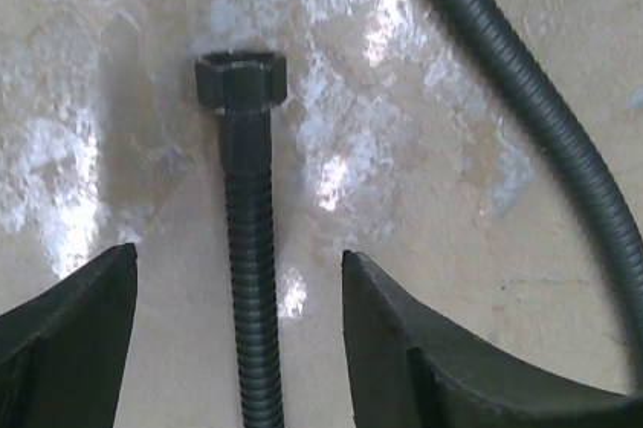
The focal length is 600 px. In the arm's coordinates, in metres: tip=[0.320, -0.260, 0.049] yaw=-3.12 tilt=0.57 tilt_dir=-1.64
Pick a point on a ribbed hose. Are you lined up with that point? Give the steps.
Ribbed hose: pixel (248, 191)
Where the gripper would land: (235, 227)
Offset right in the image ≈ 0.004 m
Offset up in the image ≈ 0.011 m
Image right, in the arm's axes = (cos(yaw), sin(yaw)) = (cos(-3.12), sin(-3.12)) = (-1.000, -0.022)
Image up, in the arm's axes = (-sin(yaw), cos(yaw)) = (0.022, -1.000)
Move = offset right * image right + offset up * image up = 0.004 * (-1.000, -0.022) + 0.011 * (0.022, -1.000) = (-0.004, -0.011) m
Target = tip + move = (0.320, -0.260) + (-0.004, -0.011) = (0.316, -0.271) m
Length of the move = sqrt((-0.004)^2 + (-0.011)^2) = 0.012 m
Lined up (within 0.02 m)? 0.012 < 0.02, so yes
